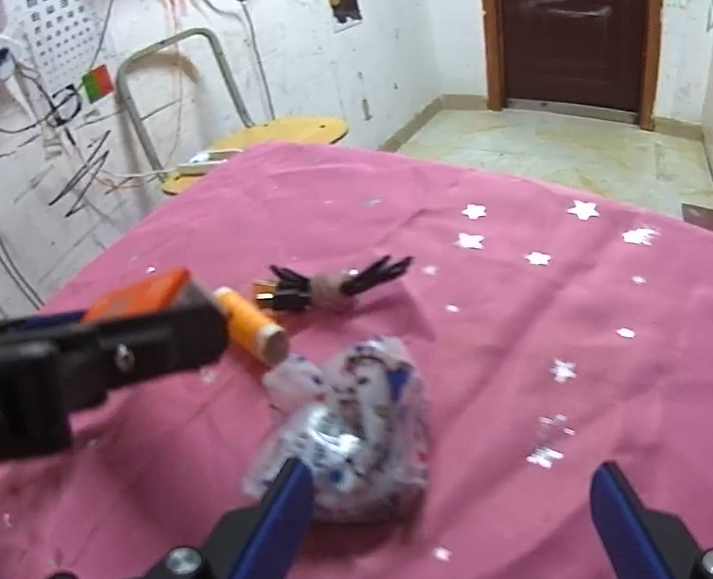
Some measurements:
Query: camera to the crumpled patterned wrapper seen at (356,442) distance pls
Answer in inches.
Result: 5.2
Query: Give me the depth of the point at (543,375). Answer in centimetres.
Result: 16.3
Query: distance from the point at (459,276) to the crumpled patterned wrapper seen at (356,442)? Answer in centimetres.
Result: 10.9
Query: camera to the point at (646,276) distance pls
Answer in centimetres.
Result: 18.9
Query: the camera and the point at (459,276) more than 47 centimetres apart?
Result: nope
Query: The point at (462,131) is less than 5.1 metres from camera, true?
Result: yep
